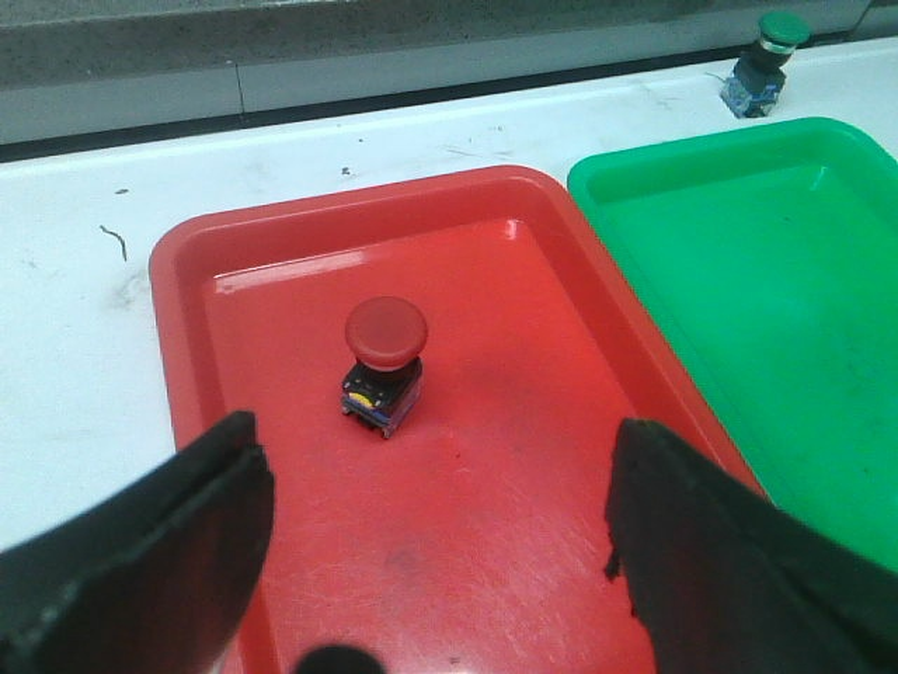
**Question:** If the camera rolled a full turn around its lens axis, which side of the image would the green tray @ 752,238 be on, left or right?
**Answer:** right

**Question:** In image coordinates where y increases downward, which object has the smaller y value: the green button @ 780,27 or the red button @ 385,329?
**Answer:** the green button

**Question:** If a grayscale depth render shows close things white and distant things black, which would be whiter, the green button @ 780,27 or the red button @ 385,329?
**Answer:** the red button

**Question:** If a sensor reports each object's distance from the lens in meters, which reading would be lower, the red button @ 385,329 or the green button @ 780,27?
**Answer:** the red button

